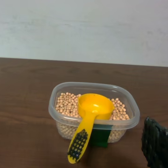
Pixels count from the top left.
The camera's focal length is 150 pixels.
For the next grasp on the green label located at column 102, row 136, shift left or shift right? My answer: right.
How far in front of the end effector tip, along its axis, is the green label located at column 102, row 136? 12.9 centimetres ahead.
